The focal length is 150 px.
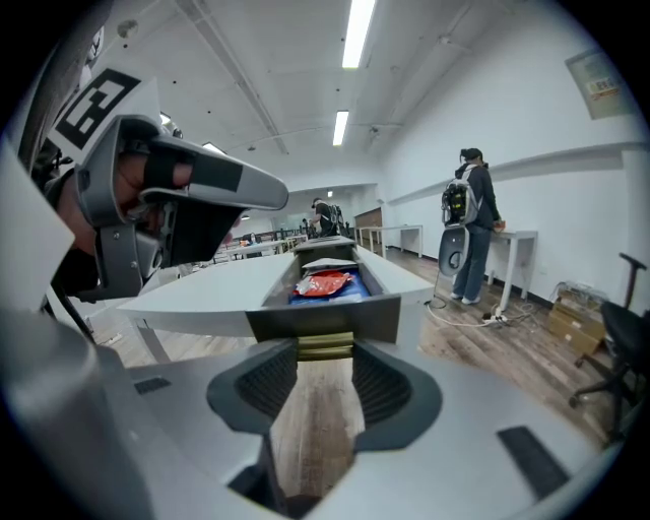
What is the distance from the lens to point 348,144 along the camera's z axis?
12.166 ft

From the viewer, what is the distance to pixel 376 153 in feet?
13.069

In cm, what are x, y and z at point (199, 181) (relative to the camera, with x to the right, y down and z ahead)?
(-8.1, -5.3, 7.4)

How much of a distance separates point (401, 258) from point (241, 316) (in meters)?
3.544

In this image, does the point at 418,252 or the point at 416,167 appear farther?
the point at 418,252

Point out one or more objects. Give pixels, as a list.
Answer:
- brass drawer handle (325, 347)
- red packet (325, 283)
- person (472, 223)

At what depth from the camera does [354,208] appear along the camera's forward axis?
6.195 m

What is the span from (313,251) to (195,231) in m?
0.174

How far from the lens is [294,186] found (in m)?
4.249

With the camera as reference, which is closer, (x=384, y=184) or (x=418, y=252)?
(x=418, y=252)

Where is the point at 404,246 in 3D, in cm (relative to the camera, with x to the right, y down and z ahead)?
(208.1, -47.1, 381.0)

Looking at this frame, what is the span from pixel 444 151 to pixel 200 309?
310.4cm

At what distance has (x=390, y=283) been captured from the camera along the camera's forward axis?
0.741 ft

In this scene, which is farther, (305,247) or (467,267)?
(467,267)

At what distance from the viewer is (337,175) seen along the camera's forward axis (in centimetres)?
417.7

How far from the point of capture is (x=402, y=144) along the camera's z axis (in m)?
2.663

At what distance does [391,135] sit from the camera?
2929 millimetres

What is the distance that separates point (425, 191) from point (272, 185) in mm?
3412
